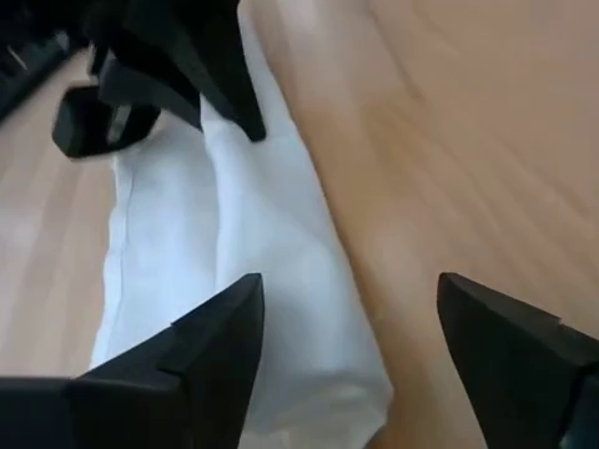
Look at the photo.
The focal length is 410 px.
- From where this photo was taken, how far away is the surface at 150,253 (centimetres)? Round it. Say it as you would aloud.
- Twenty-two centimetres.
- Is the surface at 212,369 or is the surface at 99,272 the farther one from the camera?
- The surface at 99,272.
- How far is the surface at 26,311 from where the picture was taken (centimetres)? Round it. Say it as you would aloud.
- Twenty-nine centimetres.
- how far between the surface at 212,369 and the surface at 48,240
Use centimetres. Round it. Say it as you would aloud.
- Thirty-two centimetres.
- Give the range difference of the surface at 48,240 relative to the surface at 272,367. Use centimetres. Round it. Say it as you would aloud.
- Twenty-one centimetres.
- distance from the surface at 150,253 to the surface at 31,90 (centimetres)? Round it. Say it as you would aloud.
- Fifty-nine centimetres.
